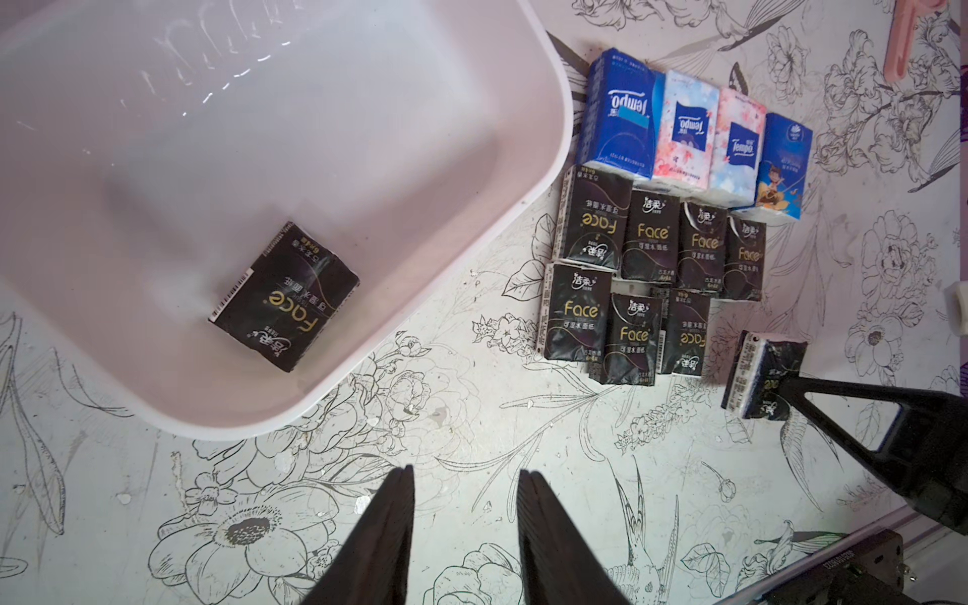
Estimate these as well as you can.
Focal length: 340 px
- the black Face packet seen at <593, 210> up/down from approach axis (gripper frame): up by 3.2 centimeters
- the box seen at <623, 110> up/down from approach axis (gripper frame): up by 9.0 centimeters
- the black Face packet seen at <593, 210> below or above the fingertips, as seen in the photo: above
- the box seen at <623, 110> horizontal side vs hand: right
